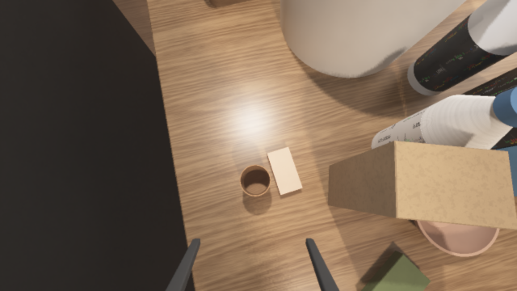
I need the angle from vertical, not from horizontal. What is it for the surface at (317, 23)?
Roughly 3 deg

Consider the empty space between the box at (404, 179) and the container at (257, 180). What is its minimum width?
Roughly 8.7 cm

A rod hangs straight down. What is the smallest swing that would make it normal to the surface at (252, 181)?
Roughly 0 deg

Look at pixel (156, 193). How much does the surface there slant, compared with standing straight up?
Roughly 0 deg

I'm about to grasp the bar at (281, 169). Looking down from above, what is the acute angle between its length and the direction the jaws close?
Roughly 72 deg

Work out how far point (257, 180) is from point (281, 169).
Roughly 3.9 cm

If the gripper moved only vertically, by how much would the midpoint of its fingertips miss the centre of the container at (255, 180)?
Roughly 4.7 cm

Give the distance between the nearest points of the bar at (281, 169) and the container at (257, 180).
Roughly 0.9 cm

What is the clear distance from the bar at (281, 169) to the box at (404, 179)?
Roughly 4.0 cm

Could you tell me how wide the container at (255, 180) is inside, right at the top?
Roughly 3.7 cm

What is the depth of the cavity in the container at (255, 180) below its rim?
Roughly 4.7 cm

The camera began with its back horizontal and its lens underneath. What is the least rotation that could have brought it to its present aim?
Roughly 12 deg

